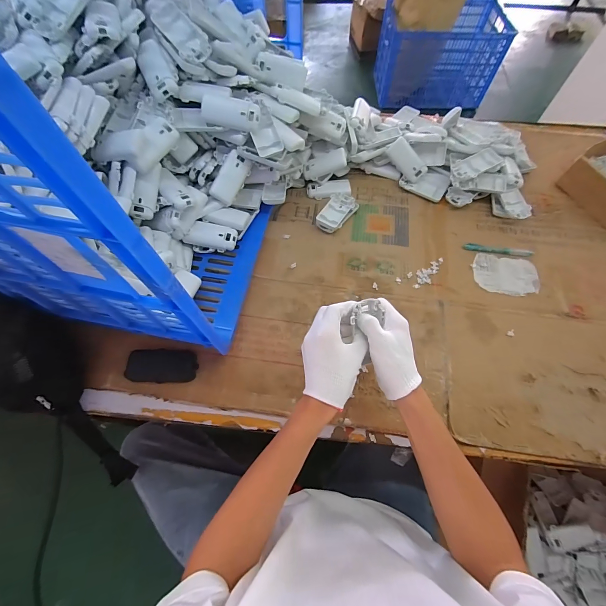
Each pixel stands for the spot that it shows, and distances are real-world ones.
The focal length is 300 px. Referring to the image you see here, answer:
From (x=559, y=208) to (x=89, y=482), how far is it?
1.523 metres

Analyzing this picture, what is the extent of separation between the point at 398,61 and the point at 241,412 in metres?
1.879

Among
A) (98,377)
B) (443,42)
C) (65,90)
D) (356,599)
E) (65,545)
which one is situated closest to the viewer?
(356,599)

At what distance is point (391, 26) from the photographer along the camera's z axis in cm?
152.2

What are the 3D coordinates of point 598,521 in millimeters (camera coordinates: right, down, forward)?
(618, 456, 637)

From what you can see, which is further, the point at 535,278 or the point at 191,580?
the point at 535,278

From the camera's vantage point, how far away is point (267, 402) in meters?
0.485

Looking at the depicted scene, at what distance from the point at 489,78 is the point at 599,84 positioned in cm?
66.1

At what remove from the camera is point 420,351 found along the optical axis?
0.504 metres

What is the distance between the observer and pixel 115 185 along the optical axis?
1.519ft

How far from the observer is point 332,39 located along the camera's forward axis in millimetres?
2006

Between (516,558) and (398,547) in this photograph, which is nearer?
(516,558)

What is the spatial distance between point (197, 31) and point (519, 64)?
2.251m

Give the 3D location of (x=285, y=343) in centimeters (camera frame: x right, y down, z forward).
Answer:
(-3.0, 7.1, 53.0)

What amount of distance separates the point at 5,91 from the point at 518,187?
756 millimetres

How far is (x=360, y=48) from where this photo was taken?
1817 mm

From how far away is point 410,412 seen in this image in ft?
1.241

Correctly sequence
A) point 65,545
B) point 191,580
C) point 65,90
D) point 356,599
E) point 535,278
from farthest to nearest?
point 65,545 > point 535,278 > point 65,90 > point 191,580 > point 356,599

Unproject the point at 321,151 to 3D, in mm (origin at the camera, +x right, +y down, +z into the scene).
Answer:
(39, -325, 655)

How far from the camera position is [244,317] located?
53.9 centimetres

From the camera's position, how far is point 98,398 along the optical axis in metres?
0.483

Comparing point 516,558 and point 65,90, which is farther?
point 65,90

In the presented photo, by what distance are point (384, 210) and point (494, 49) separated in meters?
1.559
